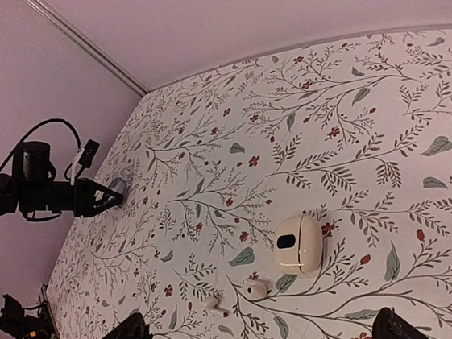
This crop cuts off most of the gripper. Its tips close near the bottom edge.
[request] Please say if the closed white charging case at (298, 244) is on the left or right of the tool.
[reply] Right!
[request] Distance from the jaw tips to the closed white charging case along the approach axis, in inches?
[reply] 5 inches ahead.
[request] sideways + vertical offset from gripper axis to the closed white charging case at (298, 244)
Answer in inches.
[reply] Move the gripper 1 inch to the right and 2 inches down.
